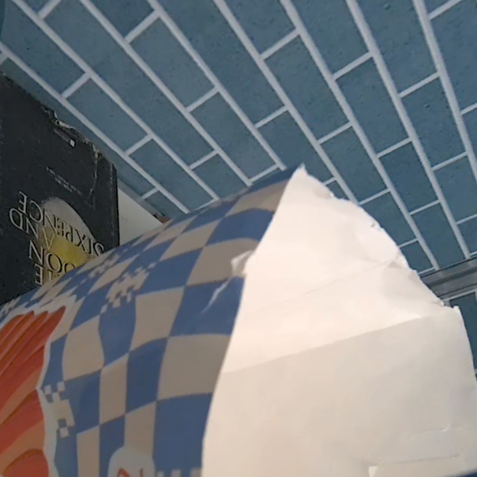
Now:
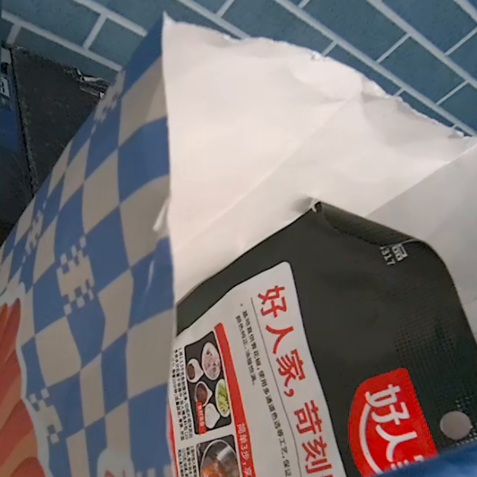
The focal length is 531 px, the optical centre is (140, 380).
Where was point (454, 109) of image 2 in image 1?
hidden
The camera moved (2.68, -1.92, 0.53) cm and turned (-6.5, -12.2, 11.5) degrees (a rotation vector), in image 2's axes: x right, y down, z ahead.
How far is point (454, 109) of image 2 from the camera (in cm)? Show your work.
Match in image 1: hidden, so can't triangulate
Estimated depth ≈ 62.0 cm
